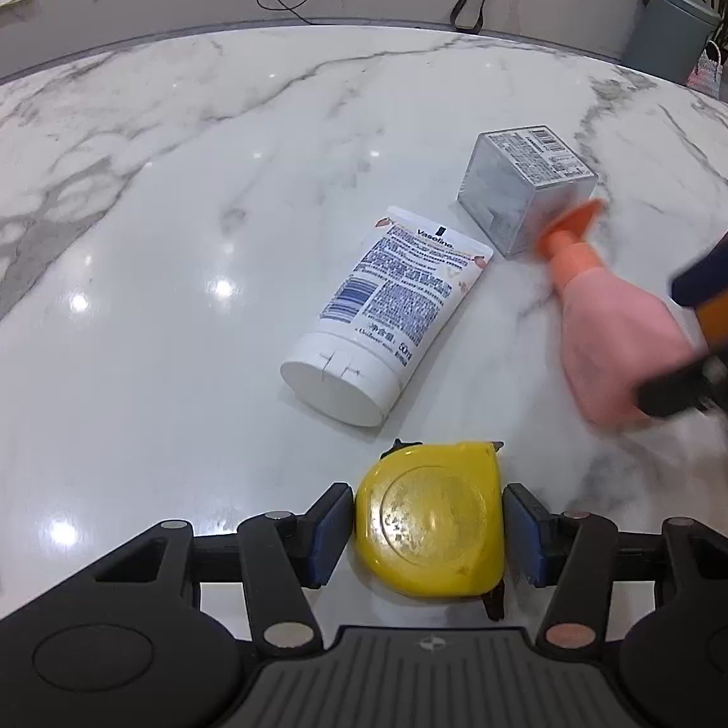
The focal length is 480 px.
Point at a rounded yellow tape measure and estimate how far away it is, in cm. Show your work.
Pixel: (429, 518)
Edge pixels: (355, 525), (502, 518)
Size in pixels = √((502 − 355)² + (525 − 518)²) = 147 px
Actual size ≈ 4.4 cm
Distance = focal length × actual size ÷ size in pixels = 480 × 4.4 ÷ 147 = 14.4 cm
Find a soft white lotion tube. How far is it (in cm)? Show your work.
Pixel: (387, 313)
Edge pixels: (339, 287), (429, 346)
Size in pixels = √((429 − 339)² + (346 − 287)²) = 108 px
Actual size ≈ 4.2 cm
Distance = focal length × actual size ÷ size in pixels = 480 × 4.2 ÷ 108 = 18.7 cm
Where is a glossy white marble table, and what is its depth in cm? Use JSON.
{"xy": [140, 210], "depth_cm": 21.1}
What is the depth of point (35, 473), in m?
0.143
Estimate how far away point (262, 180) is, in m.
0.232
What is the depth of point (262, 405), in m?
0.177
